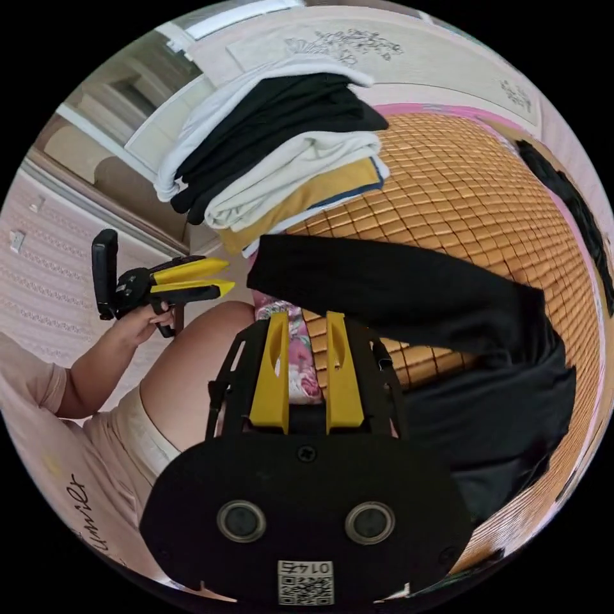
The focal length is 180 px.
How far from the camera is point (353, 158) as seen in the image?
168 mm

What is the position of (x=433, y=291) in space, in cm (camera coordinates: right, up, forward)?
(11.3, 1.8, 13.3)

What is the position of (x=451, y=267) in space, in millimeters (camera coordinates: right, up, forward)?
(135, 42, 131)

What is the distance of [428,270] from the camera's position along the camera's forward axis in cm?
13.8

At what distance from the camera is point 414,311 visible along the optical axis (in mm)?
137

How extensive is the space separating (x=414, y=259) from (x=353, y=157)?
0.487ft

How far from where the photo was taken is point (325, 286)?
16.7cm

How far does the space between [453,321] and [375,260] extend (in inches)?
3.55

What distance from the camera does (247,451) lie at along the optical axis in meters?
0.043

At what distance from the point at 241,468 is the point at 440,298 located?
174mm

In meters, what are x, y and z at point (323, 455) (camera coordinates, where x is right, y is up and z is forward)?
(0.005, -0.042, 0.042)

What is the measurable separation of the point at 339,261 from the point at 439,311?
0.103 metres

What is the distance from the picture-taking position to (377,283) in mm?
152

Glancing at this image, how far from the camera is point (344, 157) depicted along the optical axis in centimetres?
16.7

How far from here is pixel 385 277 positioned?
151mm

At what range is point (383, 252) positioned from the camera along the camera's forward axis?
0.158m

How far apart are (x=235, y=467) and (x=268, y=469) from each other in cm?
1.0
